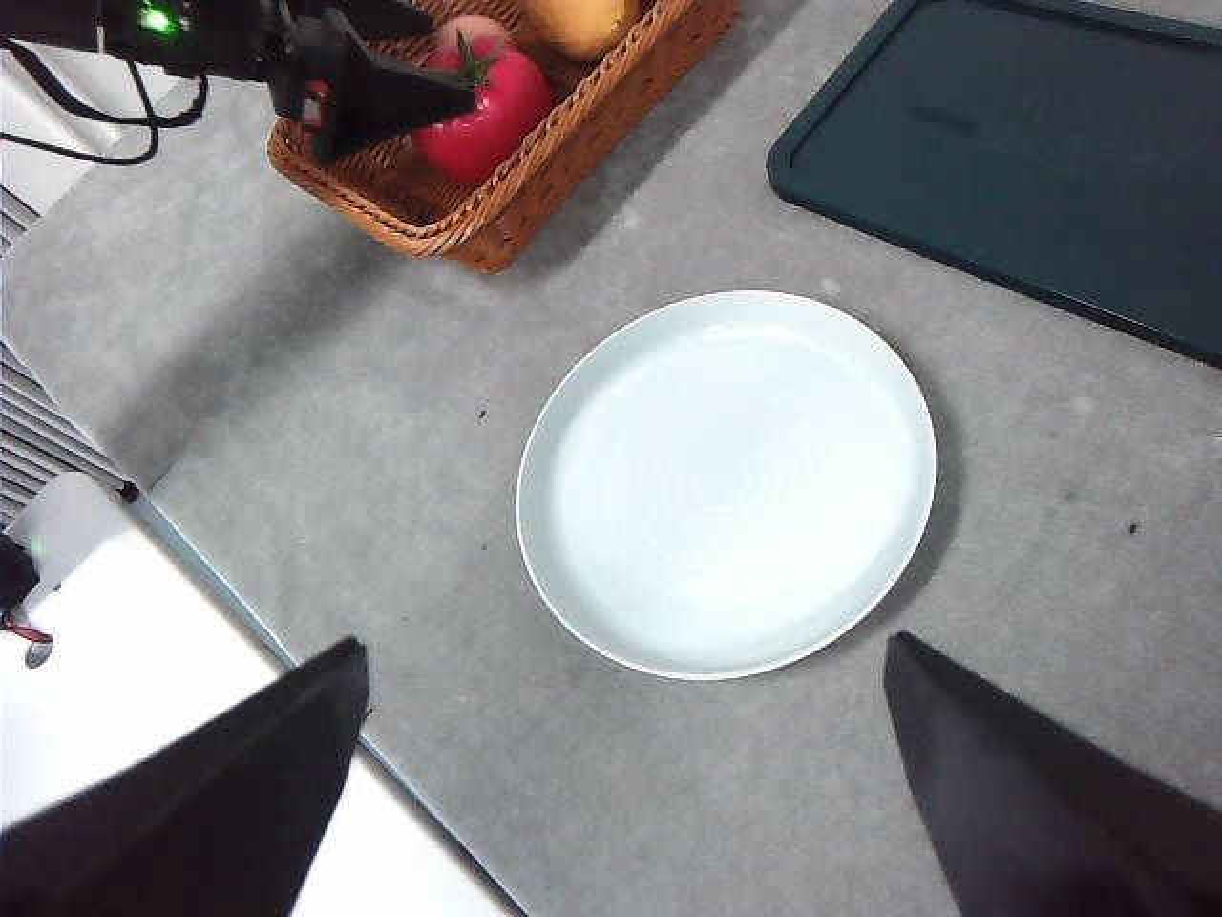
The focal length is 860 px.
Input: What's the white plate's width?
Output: 18.3cm
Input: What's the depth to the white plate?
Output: 38.4cm
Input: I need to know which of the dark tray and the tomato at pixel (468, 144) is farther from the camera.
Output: The tomato
